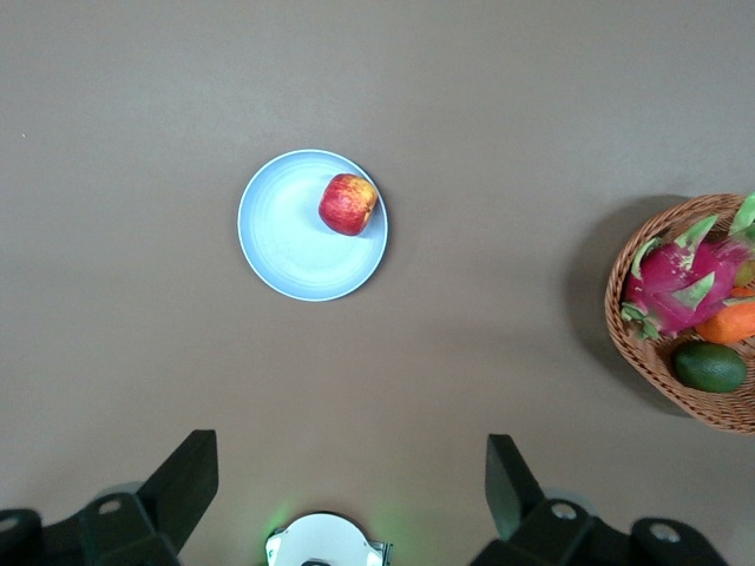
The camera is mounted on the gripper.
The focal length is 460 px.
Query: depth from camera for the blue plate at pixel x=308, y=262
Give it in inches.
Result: around 24.8 inches
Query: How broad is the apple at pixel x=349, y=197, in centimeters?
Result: around 6.0 centimeters
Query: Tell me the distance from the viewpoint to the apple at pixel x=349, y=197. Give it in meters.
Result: around 0.539 meters
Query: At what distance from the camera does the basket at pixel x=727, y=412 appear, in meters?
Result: around 0.594 meters
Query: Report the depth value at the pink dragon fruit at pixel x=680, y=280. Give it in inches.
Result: around 19.4 inches
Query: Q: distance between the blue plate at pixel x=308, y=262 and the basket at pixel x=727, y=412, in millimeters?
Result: around 590 millimeters
